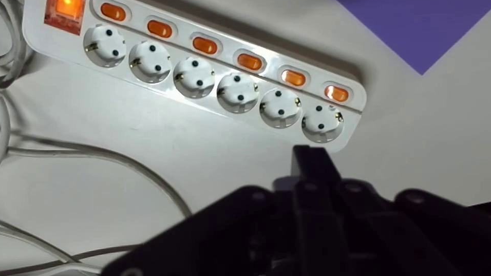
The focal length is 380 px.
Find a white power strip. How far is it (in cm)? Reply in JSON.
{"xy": [91, 26], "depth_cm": 33.1}
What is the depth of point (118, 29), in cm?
32.9
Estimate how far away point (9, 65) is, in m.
0.387
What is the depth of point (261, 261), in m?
0.123
